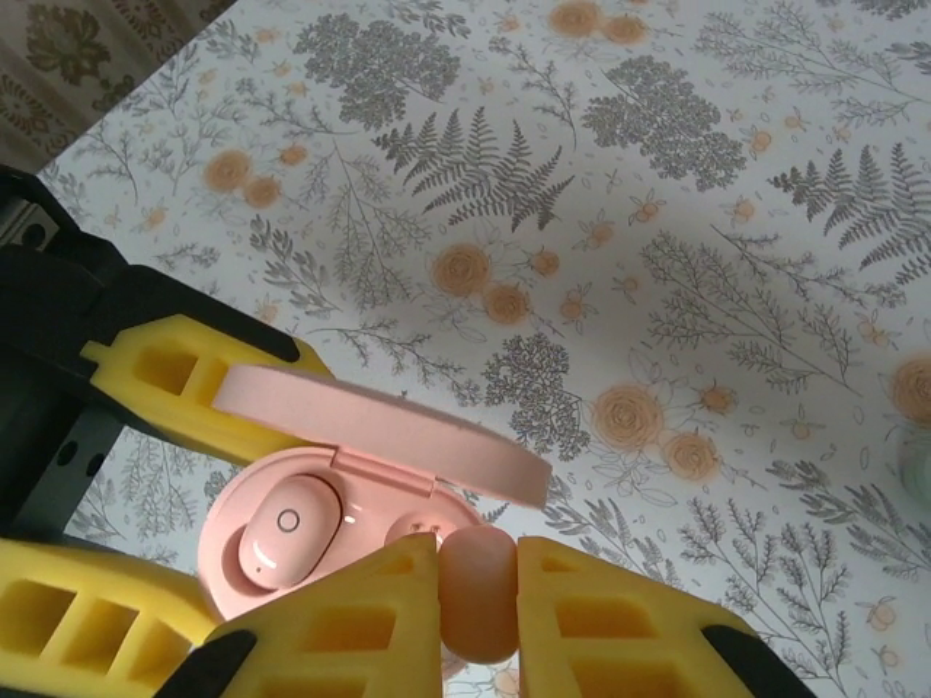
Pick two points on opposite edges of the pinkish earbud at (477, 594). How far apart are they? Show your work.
Real span: about 1.9 cm
Endpoints: (477, 527), (479, 662)
Span in pixels = sqrt((479 - 477)^2 + (662 - 527)^2) = 135 px
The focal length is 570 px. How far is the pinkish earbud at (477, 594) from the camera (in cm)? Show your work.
Depth = focal length * real span / span in pixels = 570 * 1.9 / 135 = 8.0 cm
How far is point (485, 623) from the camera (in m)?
0.083
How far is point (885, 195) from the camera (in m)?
0.367
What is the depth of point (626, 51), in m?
0.437
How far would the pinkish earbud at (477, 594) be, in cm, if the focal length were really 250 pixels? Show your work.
Depth = focal length * real span / span in pixels = 250 * 1.9 / 135 = 3.5 cm
